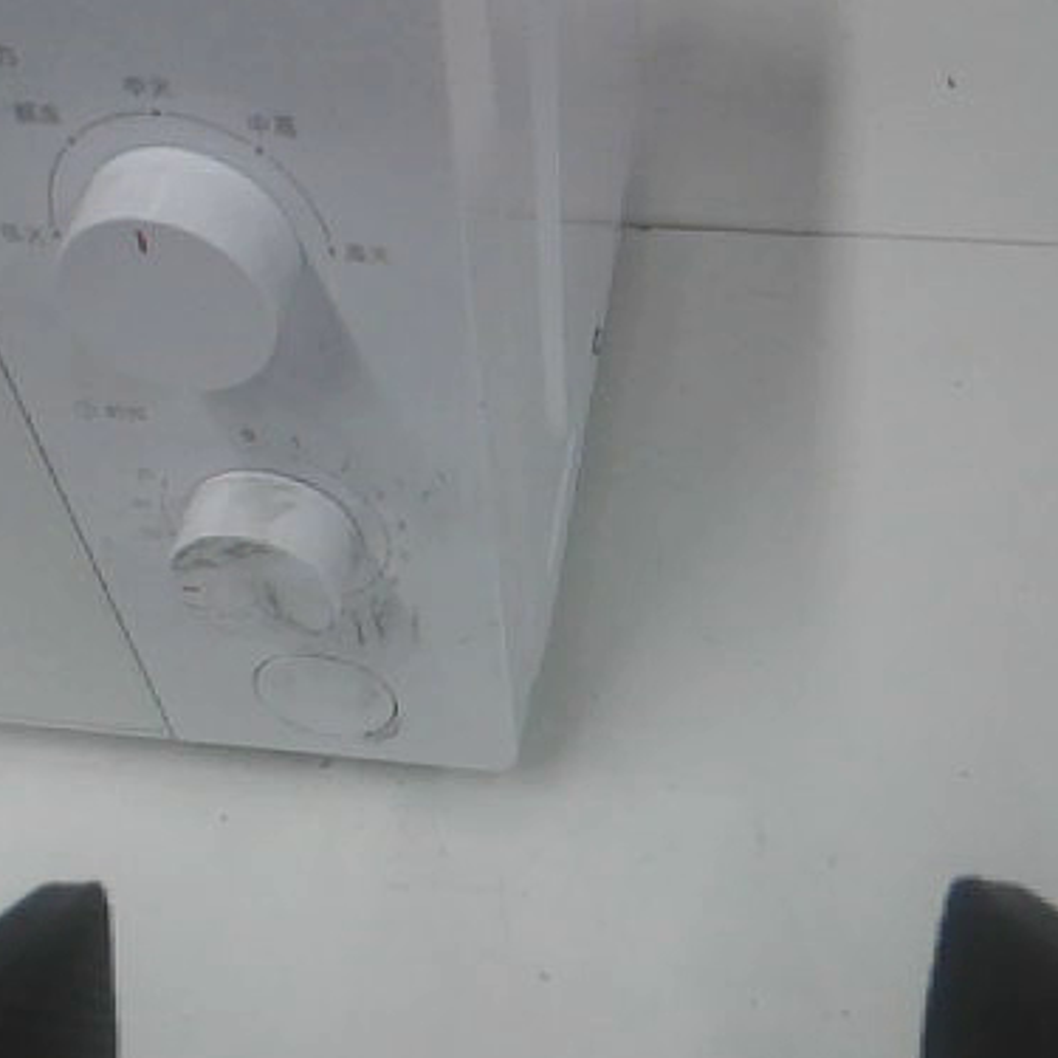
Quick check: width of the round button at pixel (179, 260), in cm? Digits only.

3.5

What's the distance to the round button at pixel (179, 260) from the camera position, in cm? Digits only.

22.3

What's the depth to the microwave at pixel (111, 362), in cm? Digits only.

24.3

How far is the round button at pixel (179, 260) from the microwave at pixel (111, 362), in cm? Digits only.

2.9

